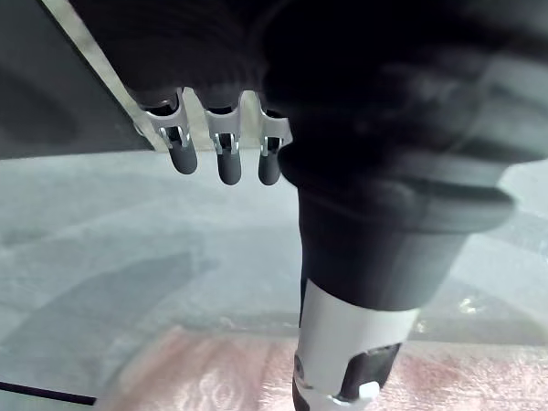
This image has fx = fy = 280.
**what depth is the surface at (x=378, y=370) at
A rough figure will do. Don't use digits.**
seven centimetres

**What's the depth to the surface at (x=305, y=345)? A rough figure will do. Don't use digits.**
seven centimetres

**With the surface at (x=518, y=102) as zero, what's the depth of the surface at (x=171, y=49)? A rough figure will do. Don't use digits.**
two centimetres

**Is distance camera to the surface at (x=333, y=367) smaller than 13 centimetres?**
yes

**What's the camera's distance to the surface at (x=263, y=79)? A rough figure will do. Don't use digits.**
six centimetres

**Quick one: depth of the surface at (x=132, y=40)? A rough figure will do. Don't use digits.**
six centimetres

